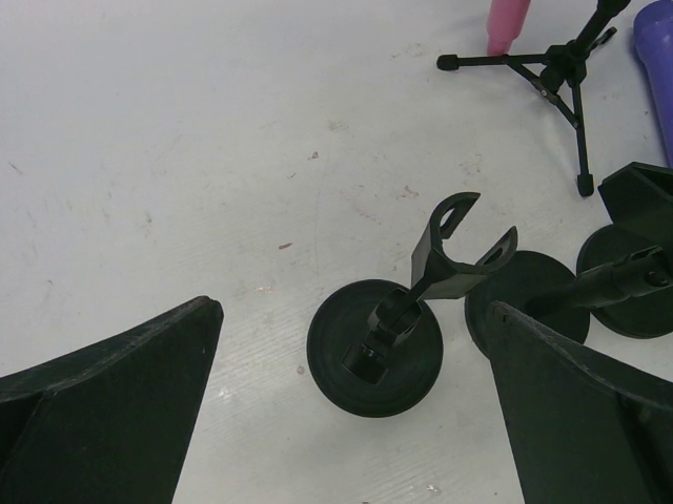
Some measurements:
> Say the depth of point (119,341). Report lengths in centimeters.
10.5
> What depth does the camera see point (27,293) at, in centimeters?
40.4
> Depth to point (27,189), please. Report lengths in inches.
16.9
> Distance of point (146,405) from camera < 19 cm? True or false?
True.
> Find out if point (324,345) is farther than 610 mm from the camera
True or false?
False.
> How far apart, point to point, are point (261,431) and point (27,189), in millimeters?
303
